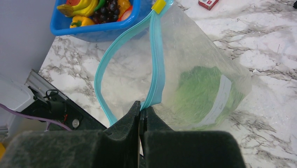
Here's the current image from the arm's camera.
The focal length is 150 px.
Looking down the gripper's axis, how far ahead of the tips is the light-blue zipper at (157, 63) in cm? About 1.9 centimetres
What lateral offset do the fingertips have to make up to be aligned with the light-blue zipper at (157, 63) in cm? Right by 1.4 centimetres
